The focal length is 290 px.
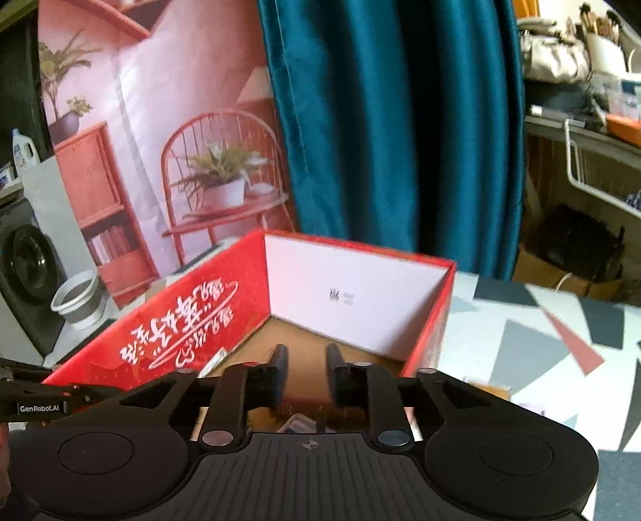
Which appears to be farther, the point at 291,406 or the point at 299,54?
the point at 299,54

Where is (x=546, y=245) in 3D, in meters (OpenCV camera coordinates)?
(0.701, -0.101, 0.662)

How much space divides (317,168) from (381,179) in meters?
0.104

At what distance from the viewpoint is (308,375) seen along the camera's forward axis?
31.1 centimetres

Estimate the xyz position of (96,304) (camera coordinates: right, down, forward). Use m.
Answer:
(-1.269, 0.144, 1.492)

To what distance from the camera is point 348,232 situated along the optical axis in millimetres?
531

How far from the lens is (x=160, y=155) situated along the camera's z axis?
0.842 m

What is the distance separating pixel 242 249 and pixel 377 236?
0.839 feet

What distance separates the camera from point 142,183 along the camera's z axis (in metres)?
0.854

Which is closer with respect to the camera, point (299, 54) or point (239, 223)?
point (299, 54)

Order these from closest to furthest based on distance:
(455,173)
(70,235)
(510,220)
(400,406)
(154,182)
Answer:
(400,406) → (455,173) → (510,220) → (154,182) → (70,235)

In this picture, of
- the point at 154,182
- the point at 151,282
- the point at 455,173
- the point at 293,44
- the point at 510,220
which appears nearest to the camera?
the point at 293,44

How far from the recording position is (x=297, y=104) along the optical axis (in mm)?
395

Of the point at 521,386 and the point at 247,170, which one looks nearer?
the point at 521,386

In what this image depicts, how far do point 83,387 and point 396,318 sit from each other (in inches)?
11.92

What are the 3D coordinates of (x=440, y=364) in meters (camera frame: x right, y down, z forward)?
(0.152, 0.095, 0.305)

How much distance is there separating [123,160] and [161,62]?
13.92 inches

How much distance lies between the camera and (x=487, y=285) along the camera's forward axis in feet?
1.335

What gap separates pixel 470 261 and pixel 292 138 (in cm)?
37.5

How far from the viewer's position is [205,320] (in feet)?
1.028

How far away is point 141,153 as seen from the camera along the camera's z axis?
0.808 m

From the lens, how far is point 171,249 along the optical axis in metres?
0.993

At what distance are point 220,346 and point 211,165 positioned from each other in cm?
79.3
